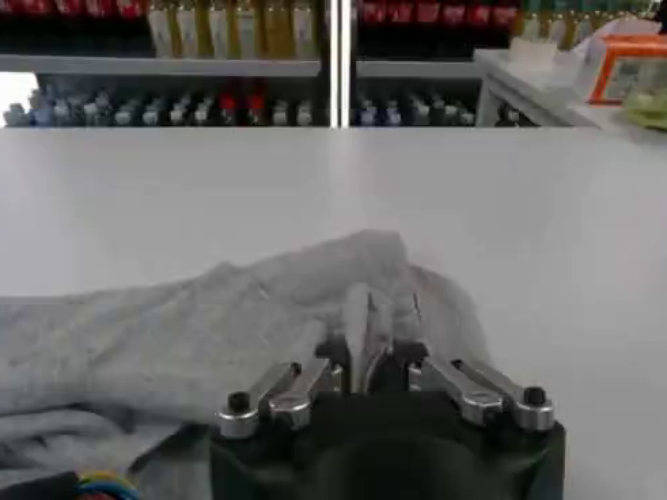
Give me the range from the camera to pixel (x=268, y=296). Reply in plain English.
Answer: The camera is 0.257 meters from pixel (x=268, y=296).
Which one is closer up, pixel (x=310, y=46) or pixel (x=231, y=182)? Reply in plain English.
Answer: Pixel (x=231, y=182) is closest.
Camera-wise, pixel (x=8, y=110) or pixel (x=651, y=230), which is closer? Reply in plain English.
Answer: Pixel (x=651, y=230) is nearer the lens.
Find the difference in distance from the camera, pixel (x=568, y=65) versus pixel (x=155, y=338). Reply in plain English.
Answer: 0.697 meters, approximately.
